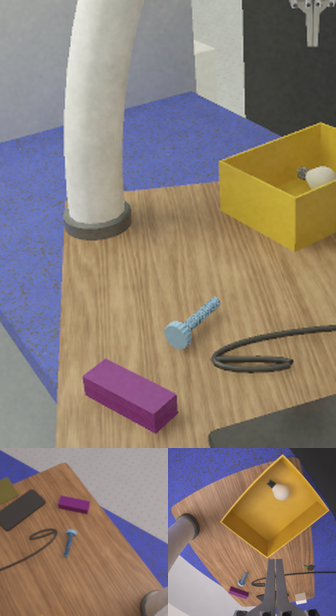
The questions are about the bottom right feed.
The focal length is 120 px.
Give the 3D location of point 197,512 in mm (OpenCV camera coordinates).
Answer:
(-164, -61, 336)

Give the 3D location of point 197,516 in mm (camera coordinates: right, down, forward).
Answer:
(-170, -48, 345)

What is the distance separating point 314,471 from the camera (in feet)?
1.926

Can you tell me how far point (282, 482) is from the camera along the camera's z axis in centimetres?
26.0

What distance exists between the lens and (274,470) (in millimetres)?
249

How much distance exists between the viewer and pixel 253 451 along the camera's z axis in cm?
23.6

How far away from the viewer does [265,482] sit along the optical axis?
0.266 m

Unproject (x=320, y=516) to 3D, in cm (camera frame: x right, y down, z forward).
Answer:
(13.7, -3.5, 21.4)

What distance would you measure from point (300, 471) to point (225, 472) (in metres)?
0.179

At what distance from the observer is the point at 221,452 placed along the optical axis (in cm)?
24.5

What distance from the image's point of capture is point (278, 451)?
227 millimetres

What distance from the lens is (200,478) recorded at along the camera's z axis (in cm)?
28.5

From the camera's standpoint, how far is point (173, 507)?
0.341 metres
